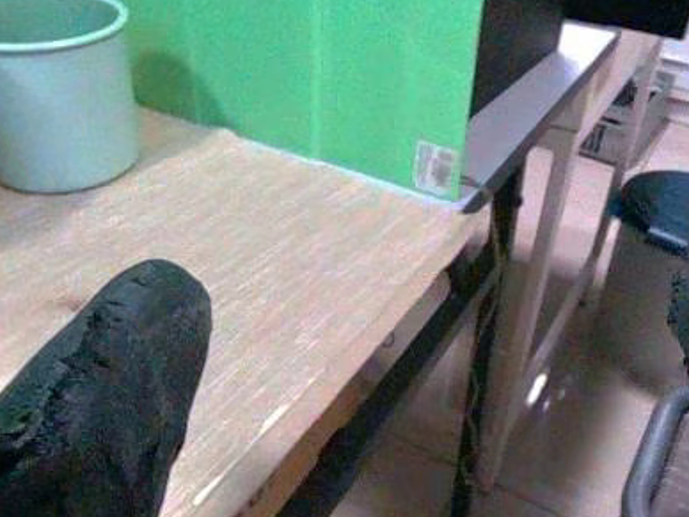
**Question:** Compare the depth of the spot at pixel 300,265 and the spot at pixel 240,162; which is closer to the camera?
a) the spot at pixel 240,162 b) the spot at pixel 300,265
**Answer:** b)

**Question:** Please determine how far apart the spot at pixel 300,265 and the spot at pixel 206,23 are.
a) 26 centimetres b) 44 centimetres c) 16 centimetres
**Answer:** c)

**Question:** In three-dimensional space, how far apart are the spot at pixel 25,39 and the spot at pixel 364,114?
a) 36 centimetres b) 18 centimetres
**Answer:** b)

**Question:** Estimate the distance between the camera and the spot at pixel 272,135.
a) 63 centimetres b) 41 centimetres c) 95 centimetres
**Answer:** b)

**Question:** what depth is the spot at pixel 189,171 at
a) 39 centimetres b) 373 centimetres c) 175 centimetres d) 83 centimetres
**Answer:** a)

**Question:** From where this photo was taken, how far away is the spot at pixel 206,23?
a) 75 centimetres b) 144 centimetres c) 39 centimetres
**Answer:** c)

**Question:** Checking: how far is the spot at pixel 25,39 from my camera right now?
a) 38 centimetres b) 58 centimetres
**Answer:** a)

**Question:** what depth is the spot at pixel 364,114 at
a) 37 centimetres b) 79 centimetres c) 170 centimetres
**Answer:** a)

